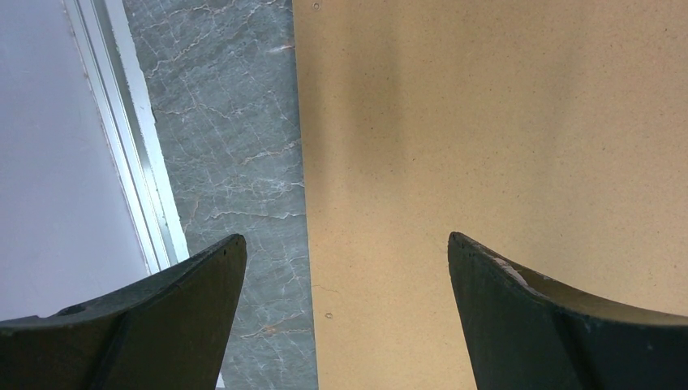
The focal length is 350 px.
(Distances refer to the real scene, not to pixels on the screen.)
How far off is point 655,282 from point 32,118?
0.410m

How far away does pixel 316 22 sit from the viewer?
0.186m

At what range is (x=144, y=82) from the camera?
0.213 metres

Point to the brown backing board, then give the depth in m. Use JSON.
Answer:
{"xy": [487, 122], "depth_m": 0.191}

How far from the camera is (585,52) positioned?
0.172m

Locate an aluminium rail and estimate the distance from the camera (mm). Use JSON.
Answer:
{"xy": [138, 147], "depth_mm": 246}

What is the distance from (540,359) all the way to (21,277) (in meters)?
0.294

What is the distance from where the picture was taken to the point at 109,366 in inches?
2.51

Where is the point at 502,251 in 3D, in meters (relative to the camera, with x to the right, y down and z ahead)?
(0.095, 0.034, 0.218)

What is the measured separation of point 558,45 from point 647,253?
0.134m

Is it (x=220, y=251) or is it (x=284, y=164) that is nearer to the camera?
(x=220, y=251)

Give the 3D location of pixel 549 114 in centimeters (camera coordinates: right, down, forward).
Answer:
(10.6, -4.3, 18.5)

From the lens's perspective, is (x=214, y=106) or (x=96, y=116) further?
(x=96, y=116)

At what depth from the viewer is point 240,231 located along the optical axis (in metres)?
0.242

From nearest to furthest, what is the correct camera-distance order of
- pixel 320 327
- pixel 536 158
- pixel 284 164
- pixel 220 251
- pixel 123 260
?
pixel 220 251 → pixel 536 158 → pixel 284 164 → pixel 320 327 → pixel 123 260

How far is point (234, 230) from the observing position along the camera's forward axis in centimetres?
24.3

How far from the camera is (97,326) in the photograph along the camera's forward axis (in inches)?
2.40

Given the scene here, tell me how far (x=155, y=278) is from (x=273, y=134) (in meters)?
0.131

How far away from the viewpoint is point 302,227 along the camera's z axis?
0.768 feet
